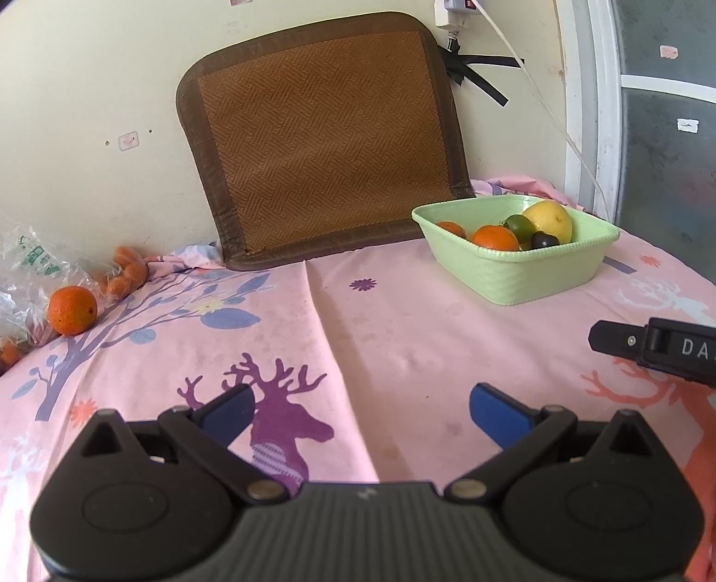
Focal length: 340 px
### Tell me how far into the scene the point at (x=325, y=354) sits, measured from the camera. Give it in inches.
9.3 inches.

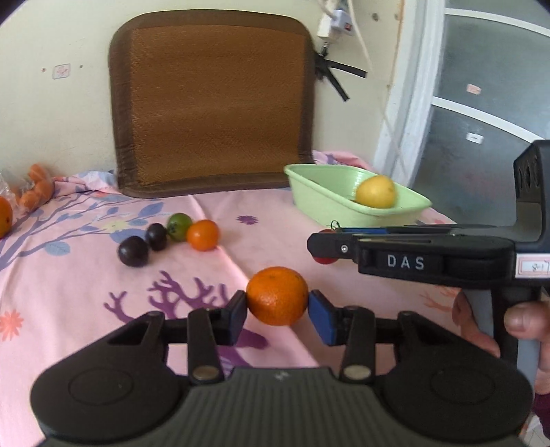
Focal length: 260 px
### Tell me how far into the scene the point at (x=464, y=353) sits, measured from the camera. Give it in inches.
2.2 inches.

